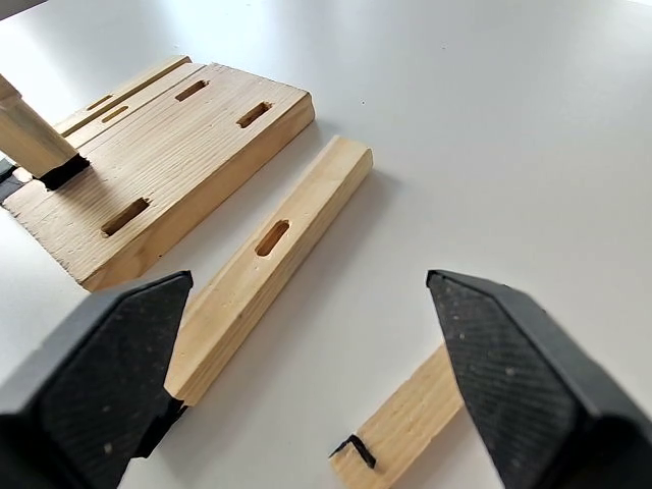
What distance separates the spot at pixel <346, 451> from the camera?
approx. 13.4 centimetres

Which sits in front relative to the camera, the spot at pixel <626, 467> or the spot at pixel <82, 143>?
the spot at pixel <626, 467>

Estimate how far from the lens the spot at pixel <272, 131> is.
approx. 24.7 centimetres

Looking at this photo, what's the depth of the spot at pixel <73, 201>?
approx. 22.7 centimetres

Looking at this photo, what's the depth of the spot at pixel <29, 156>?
approx. 21.0 centimetres

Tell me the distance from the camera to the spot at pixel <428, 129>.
approx. 25.5 centimetres

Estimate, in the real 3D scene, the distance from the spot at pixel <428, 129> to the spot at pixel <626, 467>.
approx. 25.7 centimetres

